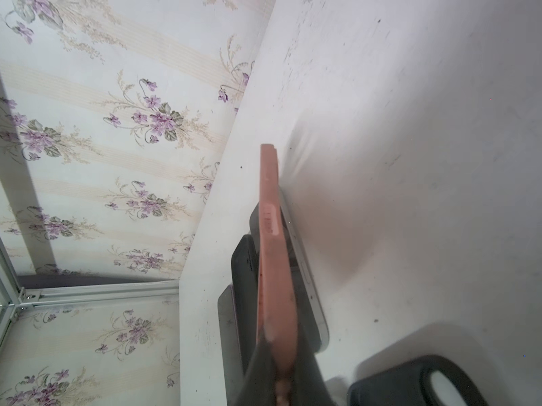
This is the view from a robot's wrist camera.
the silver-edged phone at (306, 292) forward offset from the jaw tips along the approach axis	7 cm
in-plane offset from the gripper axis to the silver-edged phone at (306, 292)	2 cm to the right and 5 cm down
